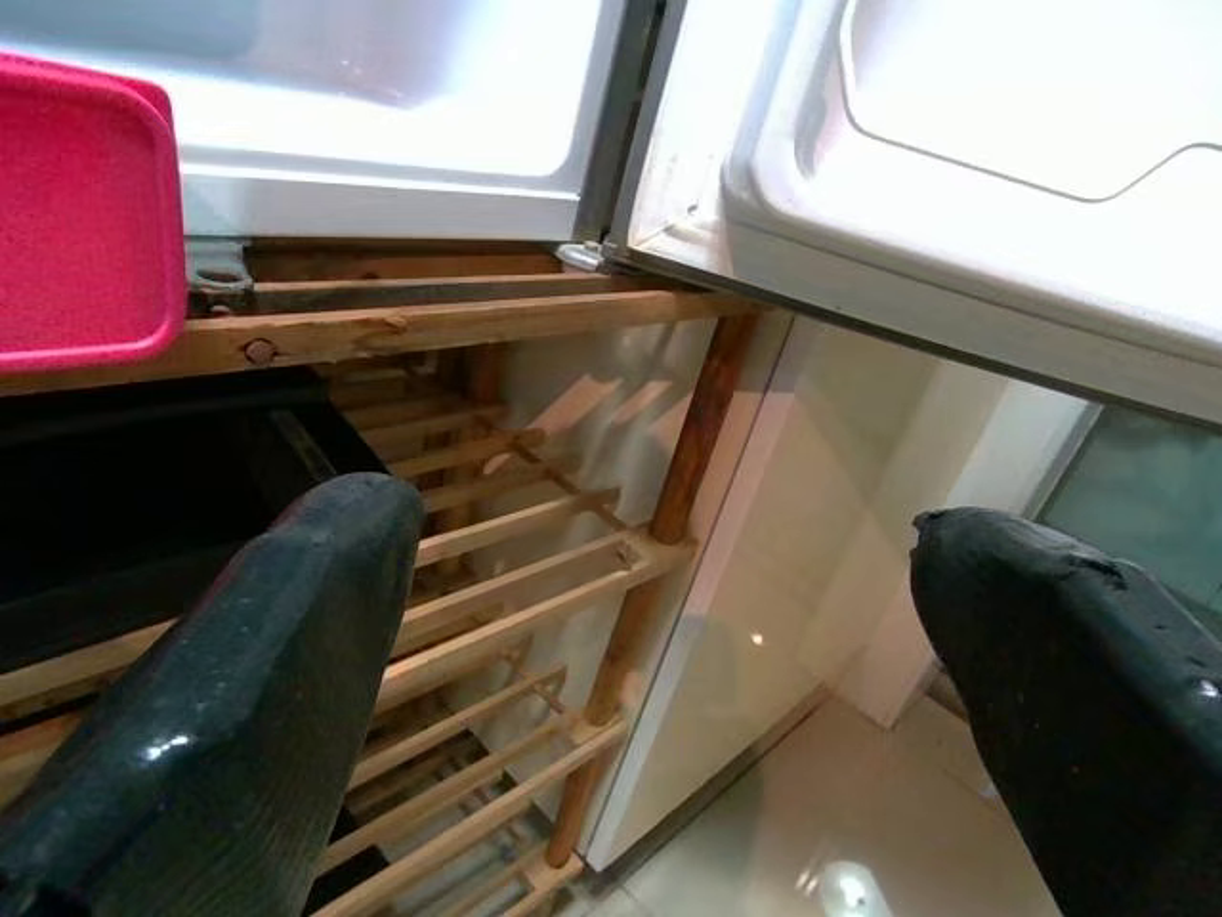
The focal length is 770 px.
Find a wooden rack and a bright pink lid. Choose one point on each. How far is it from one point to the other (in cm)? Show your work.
Wooden rack: pixel (478, 306), depth: about 30.1 cm
Bright pink lid: pixel (90, 205), depth: about 17.6 cm
Gap across the image: about 6.8 cm
Depth gap = 30.1 - 17.6 = 12.5 cm
Total distance = sqrt(gap across the image^2 + depth gap^2) = sqrt(6.8^2 + 12.5^2) = 14.2 cm
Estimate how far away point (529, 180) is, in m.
0.354
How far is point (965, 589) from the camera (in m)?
0.088
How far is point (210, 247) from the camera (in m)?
0.270
